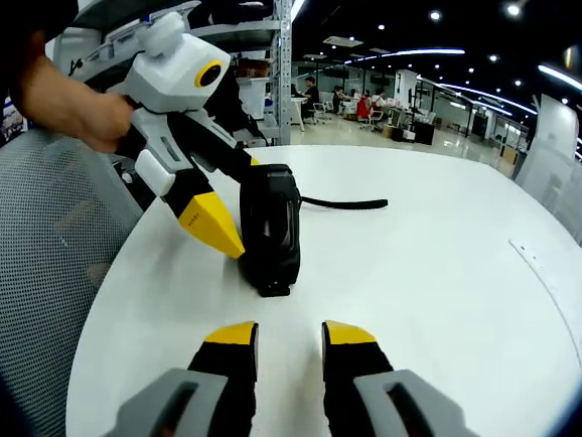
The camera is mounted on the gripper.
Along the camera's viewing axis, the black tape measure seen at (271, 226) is 152 millimeters out.
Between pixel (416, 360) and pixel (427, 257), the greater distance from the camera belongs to pixel (427, 257).
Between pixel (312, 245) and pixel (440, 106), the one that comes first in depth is pixel (312, 245).
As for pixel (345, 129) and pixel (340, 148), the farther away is pixel (345, 129).
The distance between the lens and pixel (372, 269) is 190 millimeters.
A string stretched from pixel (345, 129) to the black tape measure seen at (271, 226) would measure 4664 millimeters.
